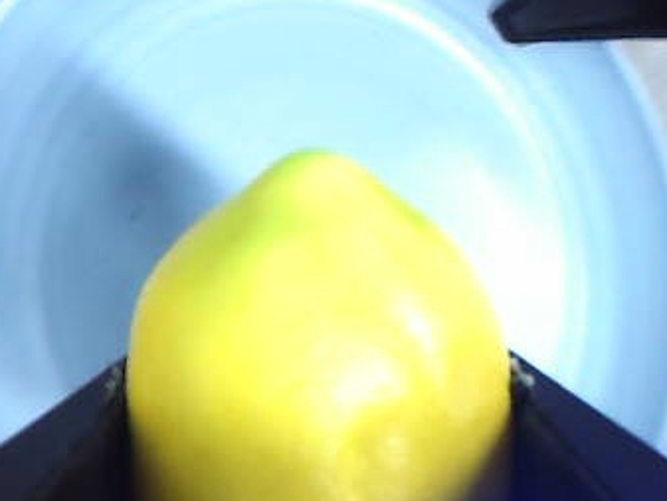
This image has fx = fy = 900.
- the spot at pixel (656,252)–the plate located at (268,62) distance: 129 mm
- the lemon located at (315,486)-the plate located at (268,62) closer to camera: the lemon
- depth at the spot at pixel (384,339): 107 mm
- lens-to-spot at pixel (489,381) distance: 114 mm
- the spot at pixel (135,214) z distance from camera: 252 mm
